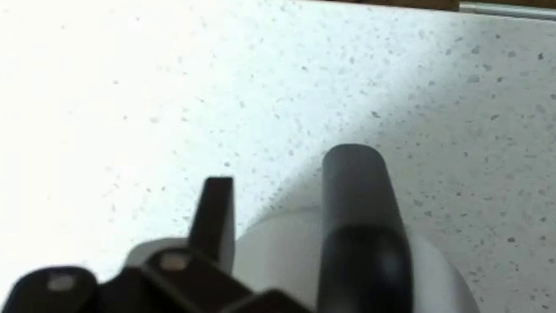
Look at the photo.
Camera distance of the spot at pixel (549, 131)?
Around 322 millimetres.
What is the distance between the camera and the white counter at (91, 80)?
About 333 millimetres.
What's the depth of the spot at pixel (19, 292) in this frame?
About 106 millimetres.
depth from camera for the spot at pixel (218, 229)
Roughly 129 millimetres from the viewpoint.
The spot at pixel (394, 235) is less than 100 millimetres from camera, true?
no
